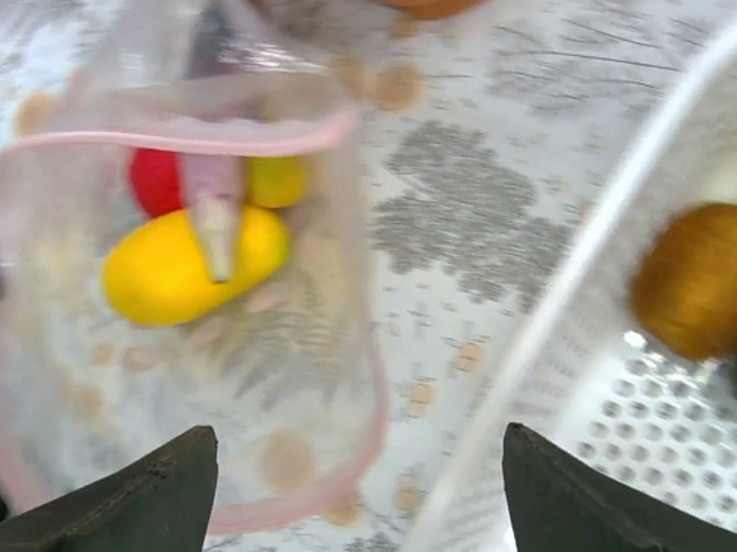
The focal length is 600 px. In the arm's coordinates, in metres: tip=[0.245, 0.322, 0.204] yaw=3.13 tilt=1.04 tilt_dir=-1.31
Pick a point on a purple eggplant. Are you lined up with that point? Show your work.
Purple eggplant: at (213, 222)
Going straight down, the gripper lands at: (464, 437)
Offset right in the picture: about -0.129 m
Offset up in the picture: about 0.109 m
Picture right, in the arm's axes = (cos(yaw), sin(yaw)) = (cos(3.13), sin(3.13)) = (-1.000, 0.012)
Picture up, in the arm's axes = (-sin(yaw), cos(yaw)) = (-0.012, -1.000)
Move = offset right * picture right + offset up * picture up = -0.129 * (-1.000, 0.012) + 0.109 * (-0.012, -1.000) = (0.128, -0.111) m
New position = tip + move = (0.245, 0.322) + (0.128, -0.111) = (0.373, 0.211) m
Length of the move = sqrt(0.128^2 + (-0.111)^2) = 0.169 m
Lined up (within 0.02 m)? 0.169 >= 0.02, so no
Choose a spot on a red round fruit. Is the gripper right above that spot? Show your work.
Red round fruit: at (155, 179)
Going straight down, the gripper lands at: (464, 437)
Offset right in the picture: about -0.185 m
Offset up in the picture: about 0.148 m
Picture right, in the arm's axes = (cos(yaw), sin(yaw)) = (cos(3.13), sin(3.13)) = (-1.000, 0.012)
Picture up, in the arm's axes = (-sin(yaw), cos(yaw)) = (-0.012, -1.000)
Move = offset right * picture right + offset up * picture up = -0.185 * (-1.000, 0.012) + 0.148 * (-0.012, -1.000) = (0.183, -0.150) m
New position = tip + move = (0.245, 0.322) + (0.183, -0.150) = (0.428, 0.172) m
Length of the move = sqrt(0.183^2 + (-0.150)^2) = 0.237 m
Lined up (within 0.02 m)? 0.237 >= 0.02, so no
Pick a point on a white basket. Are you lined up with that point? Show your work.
White basket: at (531, 358)
Going straight down, the gripper lands at: (464, 437)
Offset right in the picture: about 0.028 m
Offset up in the picture: about 0.030 m
Picture right, in the arm's axes = (cos(yaw), sin(yaw)) = (cos(3.13), sin(3.13)) = (-1.000, 0.012)
Picture up, in the arm's axes = (-sin(yaw), cos(yaw)) = (-0.012, -1.000)
Move = offset right * picture right + offset up * picture up = 0.028 * (-1.000, 0.012) + 0.030 * (-0.012, -1.000) = (-0.028, -0.030) m
New position = tip + move = (0.245, 0.322) + (-0.028, -0.030) = (0.217, 0.292) m
Length of the move = sqrt((-0.028)^2 + (-0.030)^2) = 0.041 m
Lined up (within 0.02 m)? 0.041 >= 0.02, so no
